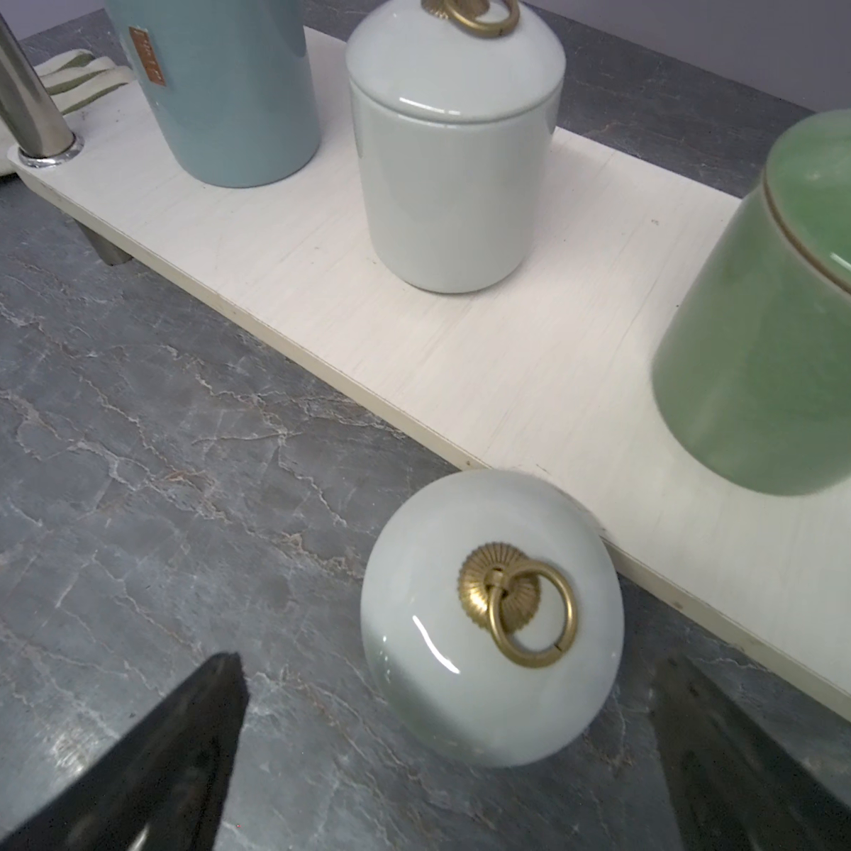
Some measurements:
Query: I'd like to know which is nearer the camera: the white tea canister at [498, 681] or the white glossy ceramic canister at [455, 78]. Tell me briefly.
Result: The white tea canister.
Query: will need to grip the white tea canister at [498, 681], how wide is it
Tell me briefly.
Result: My estimate is 2.9 inches.
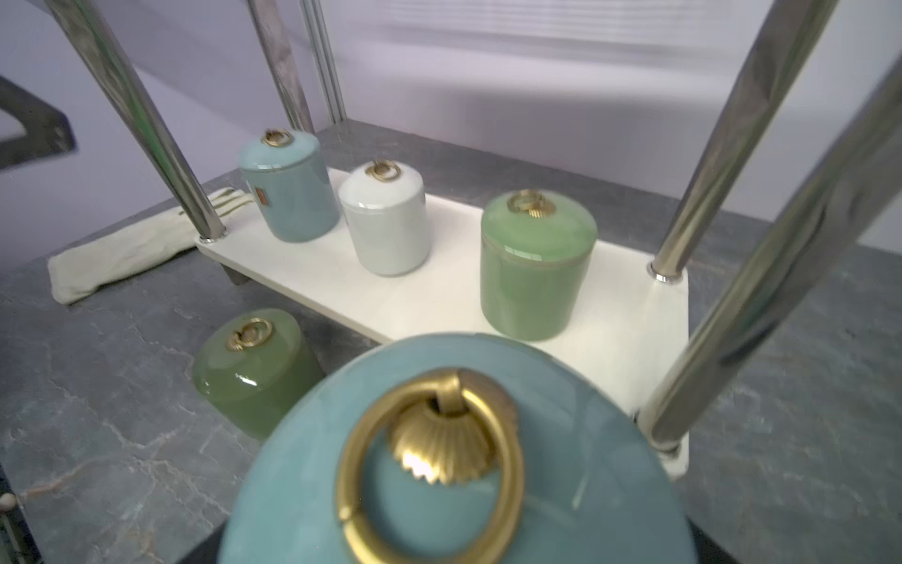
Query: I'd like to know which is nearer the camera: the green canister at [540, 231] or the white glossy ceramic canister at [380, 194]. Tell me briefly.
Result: The green canister.
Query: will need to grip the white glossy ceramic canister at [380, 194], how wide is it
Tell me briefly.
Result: My estimate is 2.8 inches.
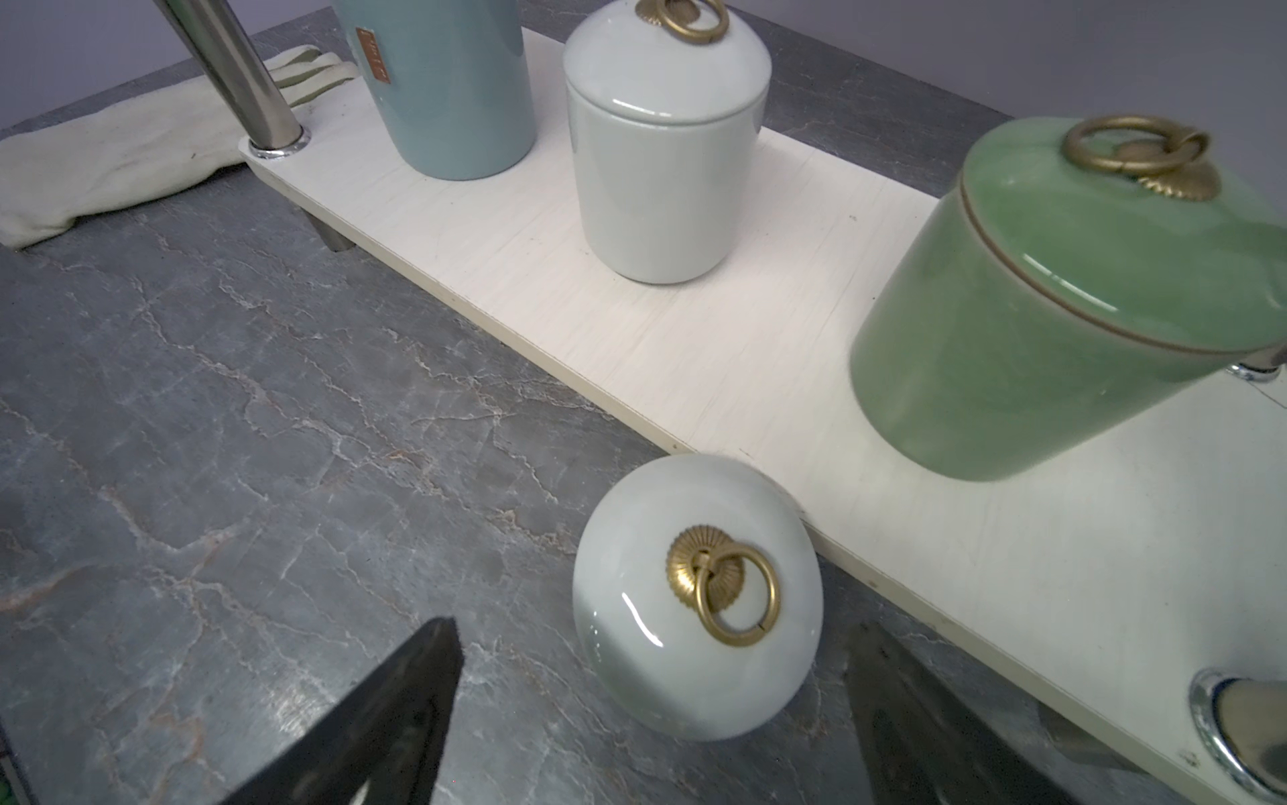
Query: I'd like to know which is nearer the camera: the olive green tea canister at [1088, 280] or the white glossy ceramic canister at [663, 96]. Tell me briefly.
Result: The olive green tea canister.
